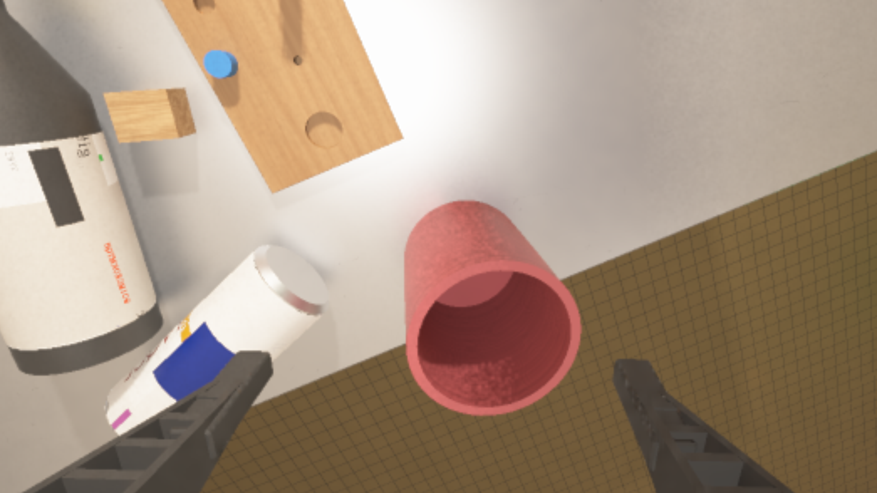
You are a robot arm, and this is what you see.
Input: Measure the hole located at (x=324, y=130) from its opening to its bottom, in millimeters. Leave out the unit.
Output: 5
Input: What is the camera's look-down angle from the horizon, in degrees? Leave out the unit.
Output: 69
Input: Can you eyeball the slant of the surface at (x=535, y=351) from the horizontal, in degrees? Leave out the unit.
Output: 90
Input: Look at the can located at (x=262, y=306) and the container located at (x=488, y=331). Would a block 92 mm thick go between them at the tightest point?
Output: no
